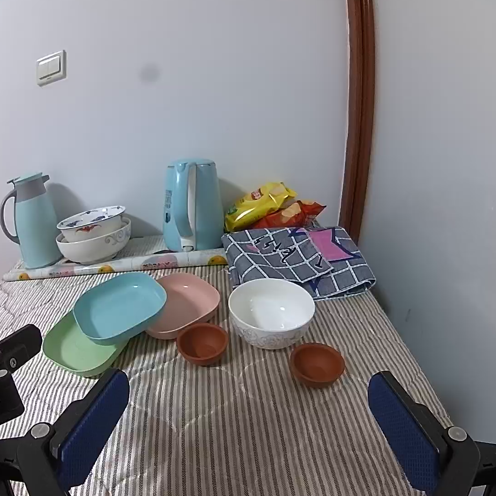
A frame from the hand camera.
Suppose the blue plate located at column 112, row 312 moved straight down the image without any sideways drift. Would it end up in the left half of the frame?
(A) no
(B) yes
(B) yes
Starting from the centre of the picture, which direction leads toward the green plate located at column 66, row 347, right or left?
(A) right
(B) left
(B) left
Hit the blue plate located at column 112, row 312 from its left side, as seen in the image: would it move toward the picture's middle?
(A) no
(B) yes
(B) yes
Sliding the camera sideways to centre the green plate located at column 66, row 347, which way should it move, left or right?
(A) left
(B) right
(A) left
